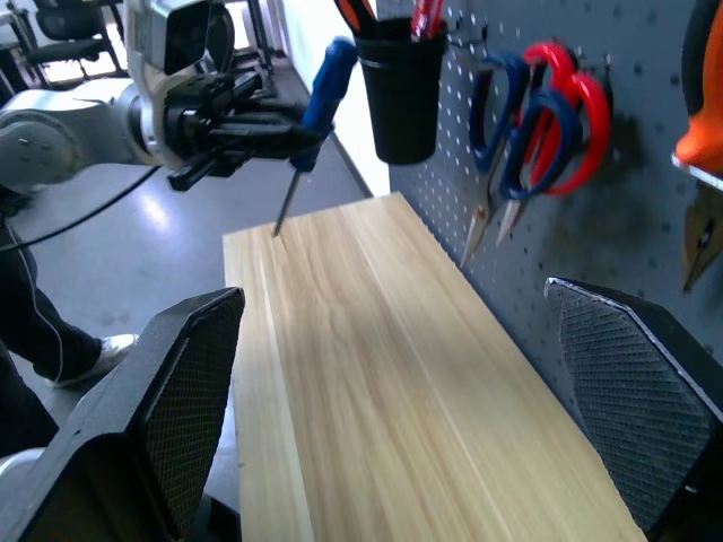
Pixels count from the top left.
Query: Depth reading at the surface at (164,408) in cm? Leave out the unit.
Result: 6.4
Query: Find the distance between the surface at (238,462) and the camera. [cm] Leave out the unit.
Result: 39.8
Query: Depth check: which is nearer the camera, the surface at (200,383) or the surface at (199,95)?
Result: surface at (200,383)
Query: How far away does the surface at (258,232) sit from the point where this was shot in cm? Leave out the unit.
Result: 69.2
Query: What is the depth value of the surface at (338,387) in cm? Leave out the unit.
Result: 44.4
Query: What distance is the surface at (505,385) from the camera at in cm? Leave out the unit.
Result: 41.7
